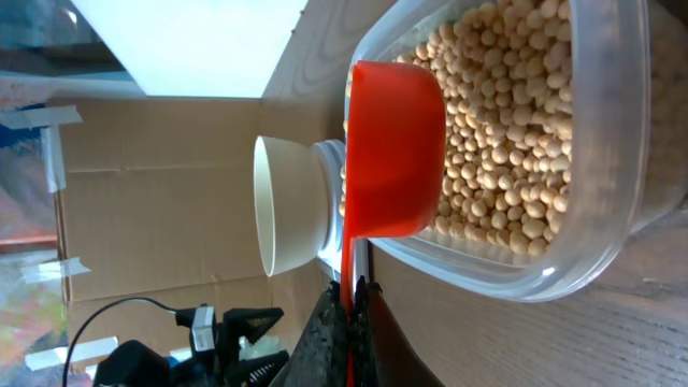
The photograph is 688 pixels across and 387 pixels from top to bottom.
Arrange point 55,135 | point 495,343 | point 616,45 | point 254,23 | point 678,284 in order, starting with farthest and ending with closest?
point 55,135 → point 254,23 → point 495,343 → point 678,284 → point 616,45

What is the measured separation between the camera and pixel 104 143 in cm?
104.5

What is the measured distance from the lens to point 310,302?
673 millimetres

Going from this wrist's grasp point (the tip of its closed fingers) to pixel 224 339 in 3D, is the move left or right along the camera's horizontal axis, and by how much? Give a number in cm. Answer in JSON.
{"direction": "left", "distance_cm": 16.5}

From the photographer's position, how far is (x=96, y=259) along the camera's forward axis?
1046 mm

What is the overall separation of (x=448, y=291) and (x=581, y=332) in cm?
9.9

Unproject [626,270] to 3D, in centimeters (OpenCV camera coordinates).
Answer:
(11.5, 3.2, 13.9)

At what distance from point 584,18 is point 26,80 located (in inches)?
50.72

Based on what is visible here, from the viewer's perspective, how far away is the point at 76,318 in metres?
1.04

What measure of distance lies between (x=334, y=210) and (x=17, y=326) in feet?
3.89

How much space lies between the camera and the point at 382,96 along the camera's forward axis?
98 millimetres

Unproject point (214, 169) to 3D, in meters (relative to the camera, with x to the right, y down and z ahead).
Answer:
(-0.412, -0.073, 1.138)

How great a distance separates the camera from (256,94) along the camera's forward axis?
111.6cm

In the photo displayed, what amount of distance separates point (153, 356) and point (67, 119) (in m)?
0.91

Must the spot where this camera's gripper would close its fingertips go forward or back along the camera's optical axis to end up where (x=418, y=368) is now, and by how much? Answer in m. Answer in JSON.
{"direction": "back", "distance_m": 0.036}

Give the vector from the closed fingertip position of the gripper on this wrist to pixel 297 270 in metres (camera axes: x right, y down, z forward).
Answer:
(-0.095, 0.138, 0.673)

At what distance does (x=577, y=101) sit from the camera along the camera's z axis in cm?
8.0

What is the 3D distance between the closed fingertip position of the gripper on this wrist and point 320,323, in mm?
16

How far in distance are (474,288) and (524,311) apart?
88mm

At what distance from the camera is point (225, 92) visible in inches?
42.89

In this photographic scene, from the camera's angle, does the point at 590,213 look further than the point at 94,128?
No

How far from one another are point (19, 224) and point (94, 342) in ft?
1.34

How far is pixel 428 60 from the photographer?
17.1 cm

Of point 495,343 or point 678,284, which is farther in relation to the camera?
point 495,343

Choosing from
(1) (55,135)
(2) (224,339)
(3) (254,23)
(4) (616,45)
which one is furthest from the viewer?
(1) (55,135)

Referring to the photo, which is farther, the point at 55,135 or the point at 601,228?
the point at 55,135

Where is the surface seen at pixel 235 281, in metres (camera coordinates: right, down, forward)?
(-0.350, 0.299, 1.164)
